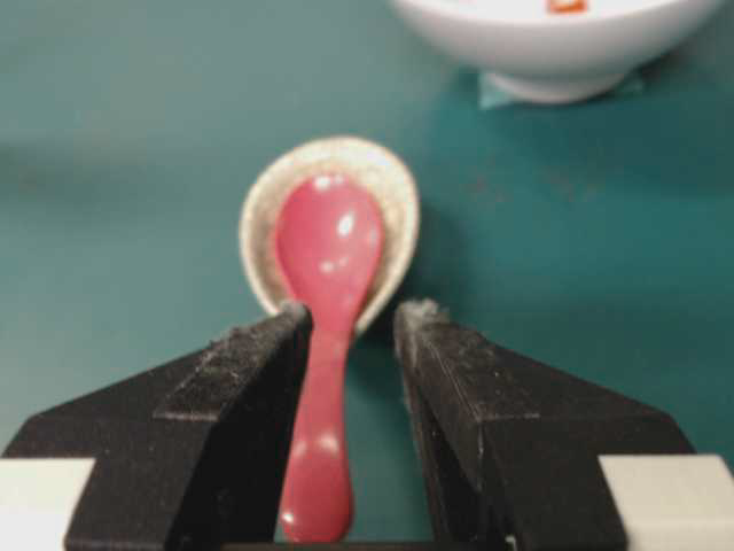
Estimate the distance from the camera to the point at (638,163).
around 28.8 centimeters
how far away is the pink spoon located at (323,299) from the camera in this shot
around 24.0 centimeters
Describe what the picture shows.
Two dark gripper fingers reach toward a pinkish-red spoon lying on a small speckled spoon-shaped dish on a green surface, with part of a white bowl behind.
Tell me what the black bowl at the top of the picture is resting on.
The bowl at the top is white, not black, and it rests on a green surface.
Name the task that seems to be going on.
Picking up or placing a spoon
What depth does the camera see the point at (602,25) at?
around 24.2 centimeters
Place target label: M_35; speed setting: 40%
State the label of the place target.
M_35
